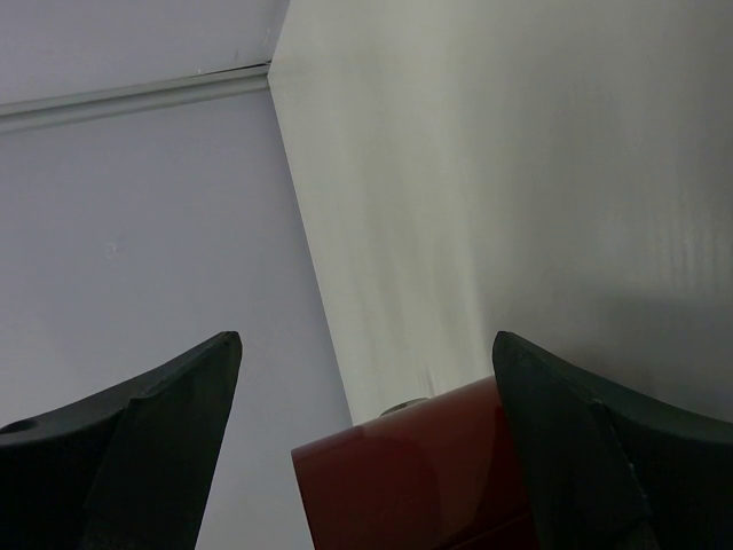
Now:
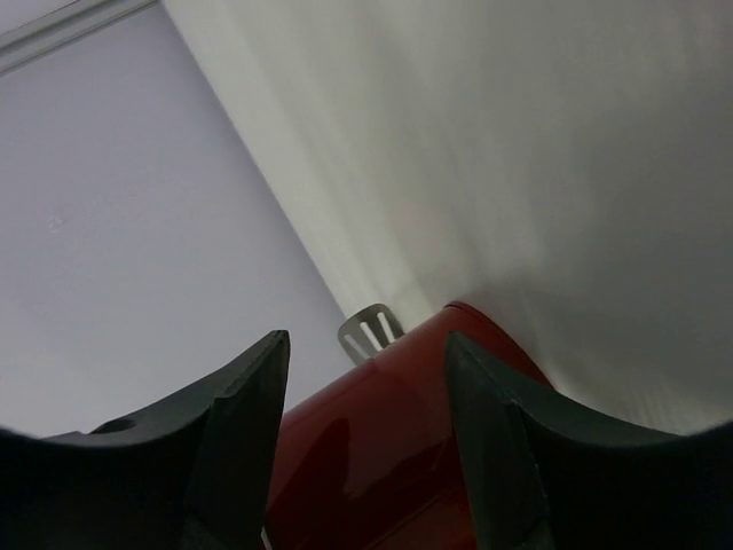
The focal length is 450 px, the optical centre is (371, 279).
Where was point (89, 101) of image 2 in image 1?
[179, 152]
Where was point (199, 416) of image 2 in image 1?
on the gripper
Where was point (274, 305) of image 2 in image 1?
[282, 372]
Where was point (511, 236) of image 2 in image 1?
hidden
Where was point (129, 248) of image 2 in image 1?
[168, 286]
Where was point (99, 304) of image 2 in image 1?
[122, 330]
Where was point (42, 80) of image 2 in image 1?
[146, 126]
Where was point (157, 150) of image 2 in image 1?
[222, 207]
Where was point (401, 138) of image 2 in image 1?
hidden
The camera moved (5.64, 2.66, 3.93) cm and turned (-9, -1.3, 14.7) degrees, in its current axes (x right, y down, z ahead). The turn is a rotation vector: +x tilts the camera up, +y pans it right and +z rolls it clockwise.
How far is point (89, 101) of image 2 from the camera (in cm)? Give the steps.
In image 1: (179, 152)
Lens distortion: small
With the camera's turn undone = (179, 152) rotated by (9, 1.3, -14.7) degrees = (146, 129)
Shift in x = 146 − 89 = 57 px
Pixels from centre = 146 − 371 = -225 px
Depth = (focal length × move right − pixels from centre × move ahead) ÷ shift = (450 × 5.64 − (-225) × 3.93) ÷ 57 = (2538 − (-884.25)) ÷ 57 = 3422.25 ÷ 57 = 60.0 cm
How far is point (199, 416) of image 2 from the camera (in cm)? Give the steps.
In image 1: it moves with the camera, so can't triangulate
Depth ≈ 7.5 cm
